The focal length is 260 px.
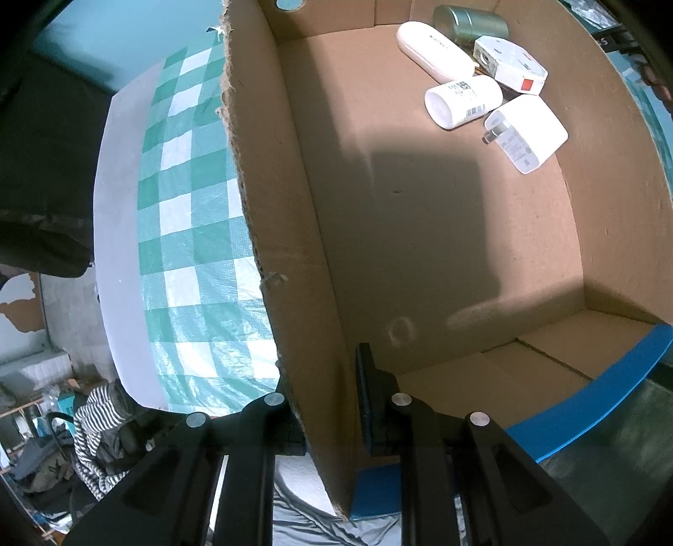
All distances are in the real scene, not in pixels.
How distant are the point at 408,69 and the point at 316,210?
0.143m

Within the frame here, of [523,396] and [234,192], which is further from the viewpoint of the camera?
[234,192]

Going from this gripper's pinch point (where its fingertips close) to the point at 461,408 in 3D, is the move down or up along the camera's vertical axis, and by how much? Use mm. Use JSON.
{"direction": "down", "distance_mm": 28}

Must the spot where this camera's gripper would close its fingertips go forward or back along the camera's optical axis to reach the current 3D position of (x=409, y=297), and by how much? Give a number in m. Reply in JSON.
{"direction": "forward", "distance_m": 0.030}

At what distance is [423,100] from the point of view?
0.487 ft

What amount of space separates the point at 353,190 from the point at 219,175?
106 mm

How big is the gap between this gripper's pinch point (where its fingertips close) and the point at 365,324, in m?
0.040

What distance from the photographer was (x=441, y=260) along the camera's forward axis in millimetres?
157

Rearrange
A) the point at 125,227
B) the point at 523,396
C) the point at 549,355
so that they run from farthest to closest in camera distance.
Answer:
1. the point at 125,227
2. the point at 549,355
3. the point at 523,396

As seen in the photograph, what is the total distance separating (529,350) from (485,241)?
8.3 centimetres

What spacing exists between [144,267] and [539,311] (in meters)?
0.333

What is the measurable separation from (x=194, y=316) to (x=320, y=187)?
137mm

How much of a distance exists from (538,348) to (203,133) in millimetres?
308

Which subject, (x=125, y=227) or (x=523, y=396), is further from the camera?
(x=125, y=227)

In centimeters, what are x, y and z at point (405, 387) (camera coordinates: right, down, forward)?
(4.3, 6.4, 14.5)

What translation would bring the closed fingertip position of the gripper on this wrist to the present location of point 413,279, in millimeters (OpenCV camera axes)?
(51, -37, 29)

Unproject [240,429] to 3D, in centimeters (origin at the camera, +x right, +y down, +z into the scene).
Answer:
(-2.7, 4.3, 6.3)

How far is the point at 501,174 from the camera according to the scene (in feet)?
0.488

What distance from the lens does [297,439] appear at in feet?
0.222

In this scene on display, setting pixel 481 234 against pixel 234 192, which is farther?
pixel 234 192

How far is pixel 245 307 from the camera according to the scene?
17.8 cm

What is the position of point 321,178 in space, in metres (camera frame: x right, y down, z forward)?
(-0.008, -0.068, 0.158)

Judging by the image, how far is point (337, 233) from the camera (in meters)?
0.161

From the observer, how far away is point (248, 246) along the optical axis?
17.6cm

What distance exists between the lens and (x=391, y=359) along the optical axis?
0.164m

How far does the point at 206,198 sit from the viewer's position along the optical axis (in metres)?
0.176

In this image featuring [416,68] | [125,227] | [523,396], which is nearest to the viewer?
[523,396]
